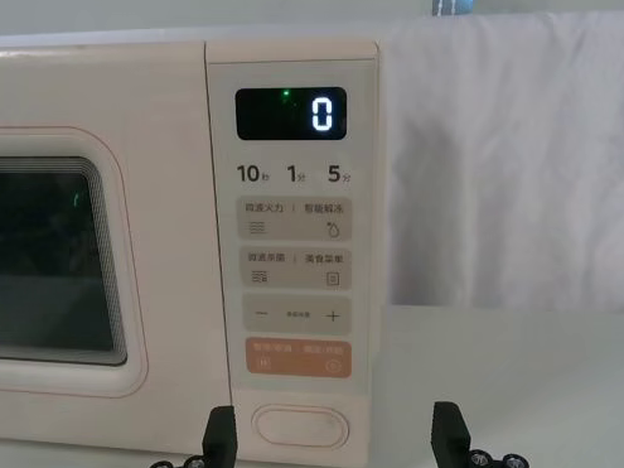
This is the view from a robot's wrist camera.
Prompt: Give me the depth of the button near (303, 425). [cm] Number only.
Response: 29.0

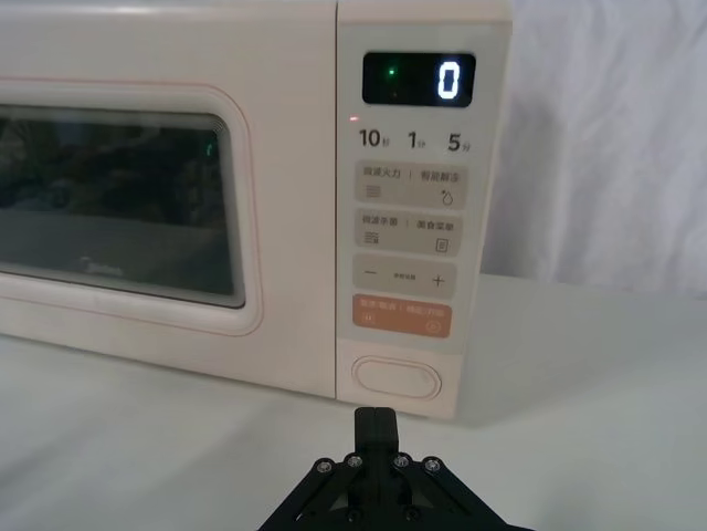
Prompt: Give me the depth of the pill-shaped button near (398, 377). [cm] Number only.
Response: 28.4

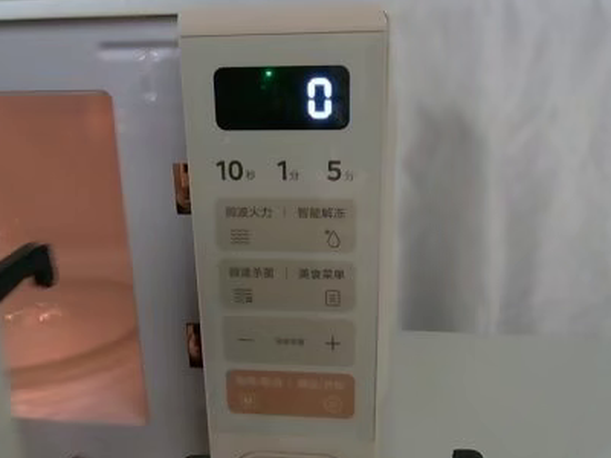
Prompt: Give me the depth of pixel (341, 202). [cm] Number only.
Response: 24.8

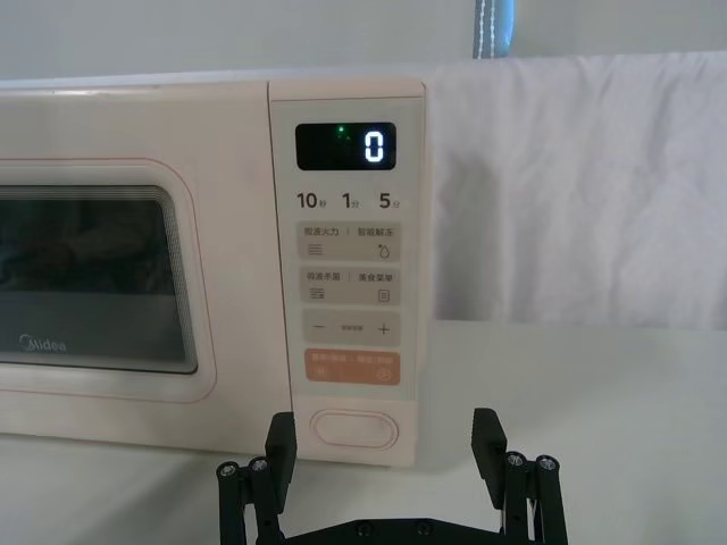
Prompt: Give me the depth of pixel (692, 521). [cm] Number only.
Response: 27.4

